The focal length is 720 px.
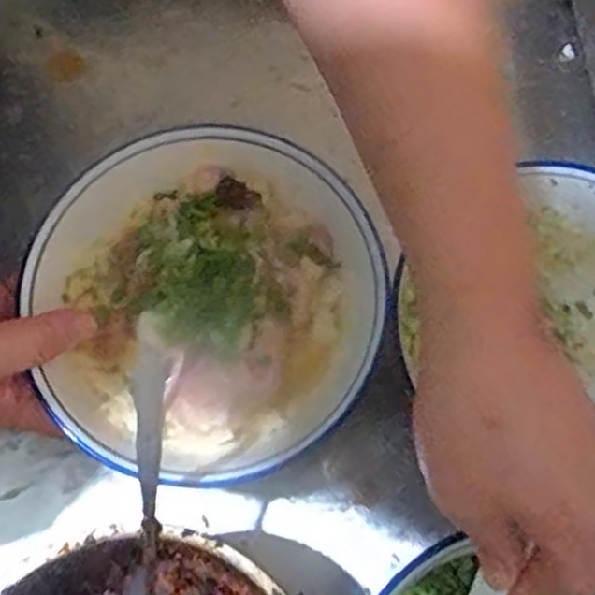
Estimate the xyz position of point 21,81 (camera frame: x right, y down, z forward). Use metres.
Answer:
(-0.219, -0.172, 0.549)

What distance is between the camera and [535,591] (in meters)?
0.329

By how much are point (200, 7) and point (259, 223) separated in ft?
0.828

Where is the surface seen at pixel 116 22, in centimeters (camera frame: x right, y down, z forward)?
(-15.4, -23.3, 57.6)

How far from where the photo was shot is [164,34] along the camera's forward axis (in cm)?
57.4

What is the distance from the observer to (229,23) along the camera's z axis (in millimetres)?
575

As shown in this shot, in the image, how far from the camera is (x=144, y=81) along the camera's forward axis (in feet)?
1.832

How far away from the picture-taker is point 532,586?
0.328 m

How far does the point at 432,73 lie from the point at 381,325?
165mm

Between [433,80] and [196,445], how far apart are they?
0.817ft

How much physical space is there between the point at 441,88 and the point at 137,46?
0.366 m

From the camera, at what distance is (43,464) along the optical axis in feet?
1.537

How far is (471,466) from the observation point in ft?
0.971

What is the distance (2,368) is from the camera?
1.220ft

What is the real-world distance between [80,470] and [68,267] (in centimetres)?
12.5

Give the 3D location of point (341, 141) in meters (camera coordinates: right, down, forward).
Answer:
(0.035, -0.123, 0.544)

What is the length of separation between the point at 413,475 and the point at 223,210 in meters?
0.213

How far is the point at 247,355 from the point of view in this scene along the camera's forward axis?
16.83 inches
